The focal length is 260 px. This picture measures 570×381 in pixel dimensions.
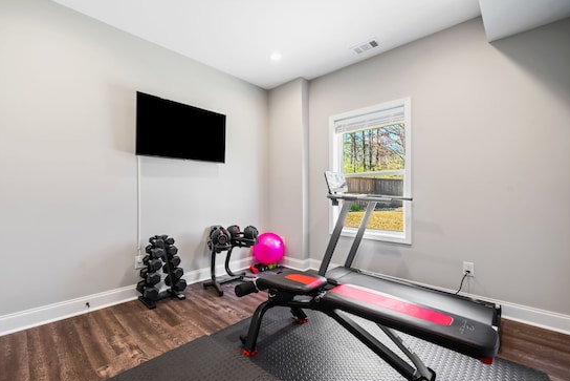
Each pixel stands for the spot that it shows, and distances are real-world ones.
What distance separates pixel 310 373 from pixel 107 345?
146 centimetres

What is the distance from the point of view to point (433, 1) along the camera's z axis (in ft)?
7.88

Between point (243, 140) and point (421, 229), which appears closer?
point (421, 229)

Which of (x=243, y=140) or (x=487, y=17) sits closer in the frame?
(x=487, y=17)

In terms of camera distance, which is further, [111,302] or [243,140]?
[243,140]

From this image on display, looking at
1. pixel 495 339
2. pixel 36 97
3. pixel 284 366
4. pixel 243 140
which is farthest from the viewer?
pixel 243 140

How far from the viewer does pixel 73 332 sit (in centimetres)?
197

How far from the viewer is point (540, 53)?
7.88 feet

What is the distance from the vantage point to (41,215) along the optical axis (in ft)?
6.84

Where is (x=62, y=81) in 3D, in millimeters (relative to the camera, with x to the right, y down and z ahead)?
(-1999, -974, 2210)

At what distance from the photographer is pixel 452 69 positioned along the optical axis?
278 cm

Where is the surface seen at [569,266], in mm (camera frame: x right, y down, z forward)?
(2247, 600, 2286)

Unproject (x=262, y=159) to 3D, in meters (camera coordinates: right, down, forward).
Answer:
(-0.38, -0.49, 4.11)

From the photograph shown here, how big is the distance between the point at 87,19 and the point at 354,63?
2.96 meters

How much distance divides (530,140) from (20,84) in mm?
4288

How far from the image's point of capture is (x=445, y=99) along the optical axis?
2.81 metres

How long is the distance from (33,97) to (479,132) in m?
3.98

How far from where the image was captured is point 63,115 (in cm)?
221

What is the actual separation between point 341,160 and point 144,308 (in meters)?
2.90

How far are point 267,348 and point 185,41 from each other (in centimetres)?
309

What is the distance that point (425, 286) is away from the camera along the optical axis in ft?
9.44

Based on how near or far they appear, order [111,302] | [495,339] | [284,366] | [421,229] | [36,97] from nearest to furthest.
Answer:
1. [495,339]
2. [284,366]
3. [36,97]
4. [111,302]
5. [421,229]

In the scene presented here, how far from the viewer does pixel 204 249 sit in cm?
331
